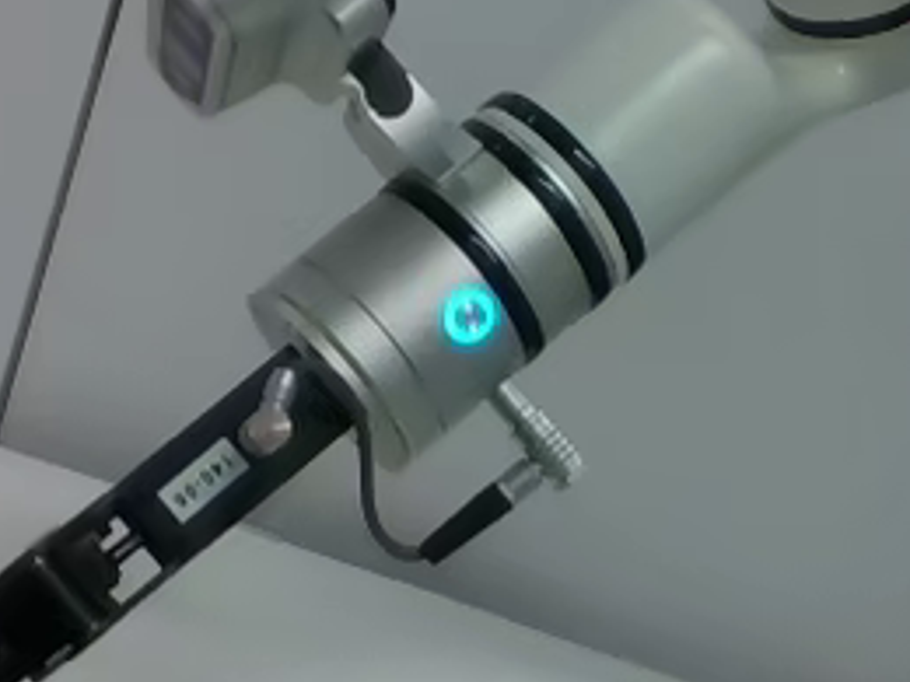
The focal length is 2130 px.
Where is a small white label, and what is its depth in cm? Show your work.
Pixel: (215, 470)
Edges: (168, 510), (237, 450)
Span in the image = sqrt((237 - 168)**2 + (510 - 450)**2) = 91 px
Physical span ~ 2.2 cm
Distance from the camera = focal length * physical span / span in the image = 2130 * 2.2 / 91 = 51.5 cm
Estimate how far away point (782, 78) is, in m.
0.569
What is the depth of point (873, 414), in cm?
82.6
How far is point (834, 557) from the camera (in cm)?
83.8
